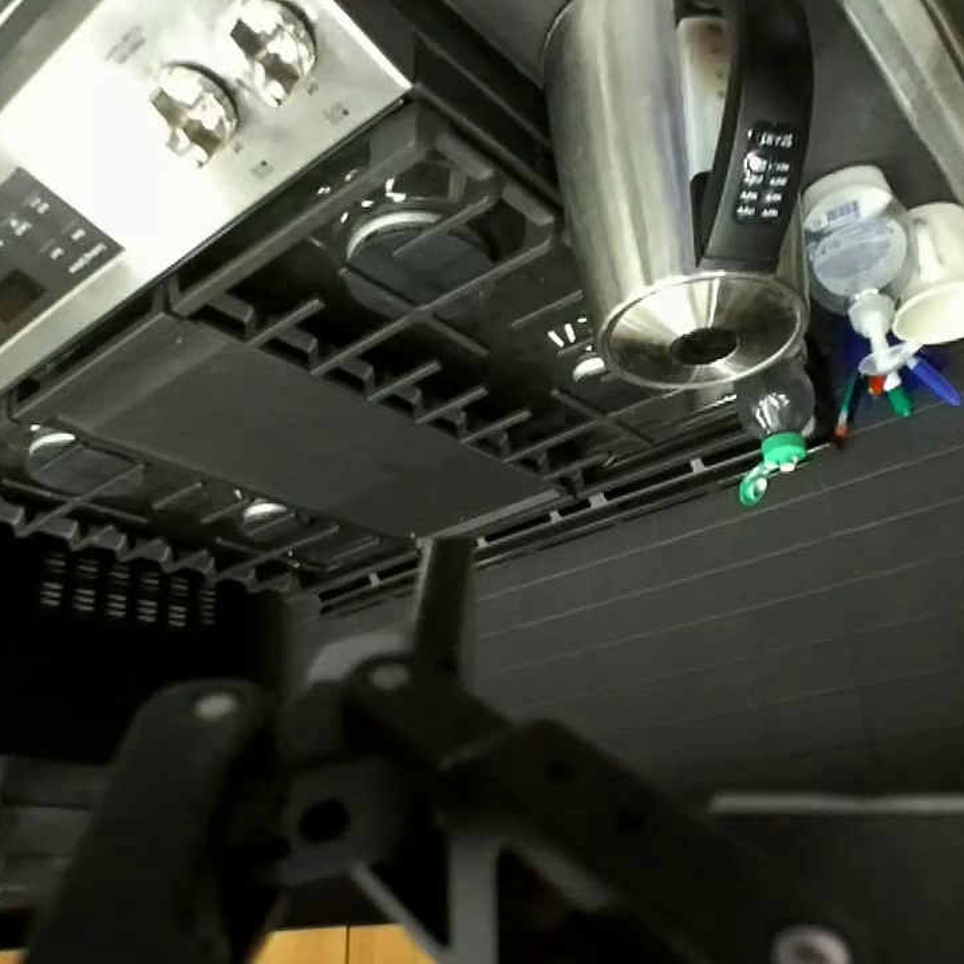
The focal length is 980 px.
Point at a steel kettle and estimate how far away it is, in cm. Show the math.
Pixel: (699, 312)
Edge pixels: (679, 54), (679, 387)
Size in pixels = 387 - 54 = 333 px
Physical size ≈ 18.1 cm
Depth = focal length × physical size / size in pixels = 980 × 18.1 / 333 = 53.3 cm
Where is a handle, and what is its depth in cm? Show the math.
Pixel: (753, 192)
Edge pixels: (720, 130), (808, 140)
Size in pixels = √((808 - 720)² + (140 - 130)²) = 89 px
Physical size ≈ 4.1 cm
Depth = focal length × physical size / size in pixels = 980 × 4.1 / 89 = 45.1 cm
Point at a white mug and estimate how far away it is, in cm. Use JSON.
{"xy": [948, 299], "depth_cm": 75.4}
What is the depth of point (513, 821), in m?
0.086
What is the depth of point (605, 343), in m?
0.548
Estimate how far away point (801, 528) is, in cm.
97.5
